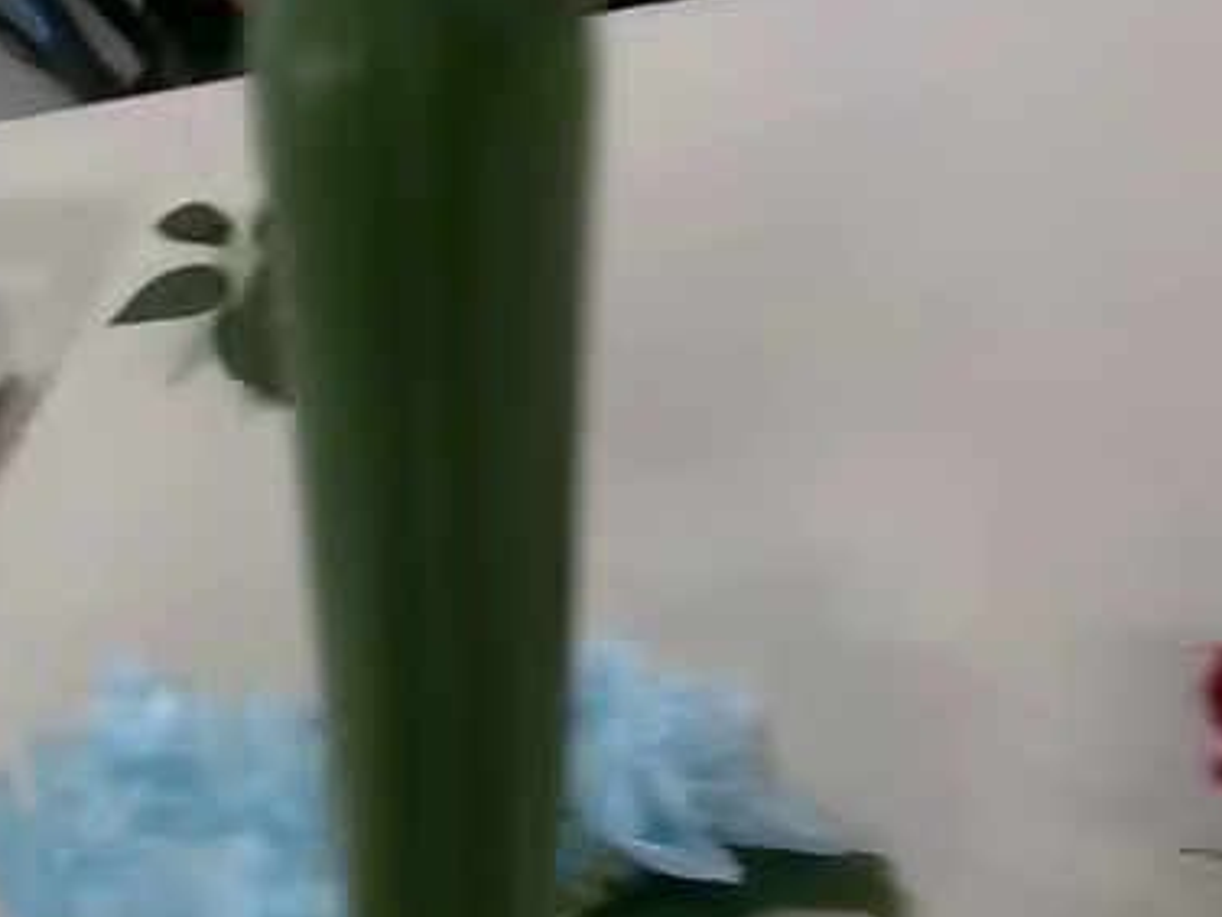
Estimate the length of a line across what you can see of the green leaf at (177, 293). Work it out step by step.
Actual span ≈ 5.1 cm
Endpoints: (124, 307), (228, 281)
Span in pixels = sqrt((228 - 124)^2 + (307 - 281)^2) = 107 px
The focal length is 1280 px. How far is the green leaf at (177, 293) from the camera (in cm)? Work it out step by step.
Distance from the camera = focal length * actual span / span in pixels = 1280 * 5.1 / 107 = 61.0 cm
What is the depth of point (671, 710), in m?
0.31
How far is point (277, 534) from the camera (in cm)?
51.5
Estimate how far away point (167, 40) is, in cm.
116.6
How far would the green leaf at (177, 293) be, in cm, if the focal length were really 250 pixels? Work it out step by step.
Distance from the camera = focal length * actual span / span in pixels = 250 * 5.1 / 107 = 11.9 cm
